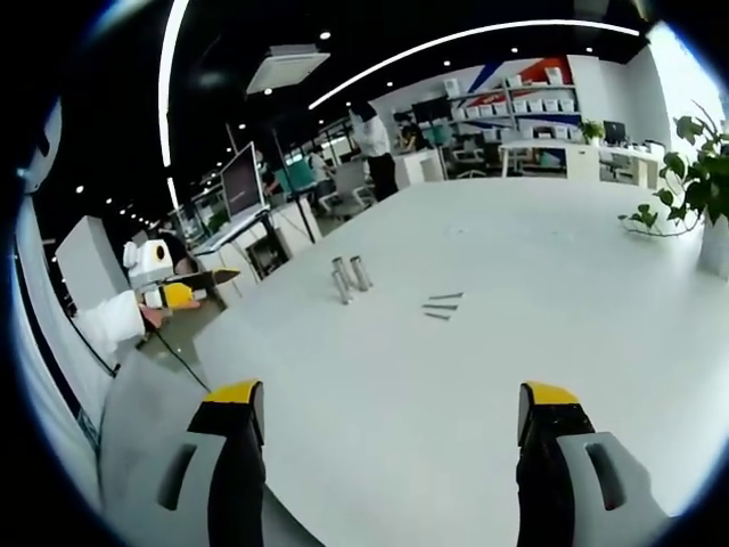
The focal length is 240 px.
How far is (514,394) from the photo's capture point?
0.189m

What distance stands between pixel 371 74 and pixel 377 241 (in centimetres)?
551.8

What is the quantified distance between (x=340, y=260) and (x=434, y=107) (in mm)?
3967

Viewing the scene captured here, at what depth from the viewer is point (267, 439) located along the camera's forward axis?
0.219 metres

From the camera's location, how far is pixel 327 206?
2649 mm

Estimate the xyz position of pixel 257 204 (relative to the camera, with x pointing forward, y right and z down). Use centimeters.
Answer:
(73.9, -42.0, -26.0)

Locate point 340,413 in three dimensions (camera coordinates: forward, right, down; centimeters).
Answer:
(23.6, -4.3, 14.7)

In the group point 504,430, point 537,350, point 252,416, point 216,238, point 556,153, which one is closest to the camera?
point 252,416

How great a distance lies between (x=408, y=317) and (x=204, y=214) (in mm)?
5047

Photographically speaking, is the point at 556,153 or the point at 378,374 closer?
the point at 378,374

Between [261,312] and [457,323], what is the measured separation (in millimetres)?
411

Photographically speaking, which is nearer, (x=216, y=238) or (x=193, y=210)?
(x=216, y=238)

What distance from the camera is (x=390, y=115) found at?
4879 millimetres

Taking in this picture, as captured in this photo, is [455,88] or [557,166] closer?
[557,166]

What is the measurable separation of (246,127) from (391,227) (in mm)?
4533

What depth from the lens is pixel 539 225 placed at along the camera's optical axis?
45.4 centimetres

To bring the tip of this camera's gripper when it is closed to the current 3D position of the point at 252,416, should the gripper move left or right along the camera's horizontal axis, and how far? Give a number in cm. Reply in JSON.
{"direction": "left", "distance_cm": 7.2}

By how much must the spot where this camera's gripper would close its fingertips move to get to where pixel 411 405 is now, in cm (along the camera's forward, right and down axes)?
(9.7, 3.0, 6.6)

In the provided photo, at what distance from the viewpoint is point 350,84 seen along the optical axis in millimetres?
4114

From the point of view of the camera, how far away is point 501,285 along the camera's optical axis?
334 millimetres

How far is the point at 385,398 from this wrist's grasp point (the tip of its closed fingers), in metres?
0.131

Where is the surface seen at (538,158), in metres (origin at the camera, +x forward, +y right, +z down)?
(3.354, 2.947, -2.228)

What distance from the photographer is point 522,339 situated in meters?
0.242

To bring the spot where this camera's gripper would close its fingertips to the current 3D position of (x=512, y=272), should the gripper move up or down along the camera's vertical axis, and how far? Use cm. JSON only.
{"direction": "up", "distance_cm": 7.2}

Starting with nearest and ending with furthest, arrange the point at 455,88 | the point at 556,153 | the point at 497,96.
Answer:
the point at 556,153 → the point at 497,96 → the point at 455,88

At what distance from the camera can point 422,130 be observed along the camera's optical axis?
11.688 ft

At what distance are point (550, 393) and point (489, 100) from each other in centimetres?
555.5
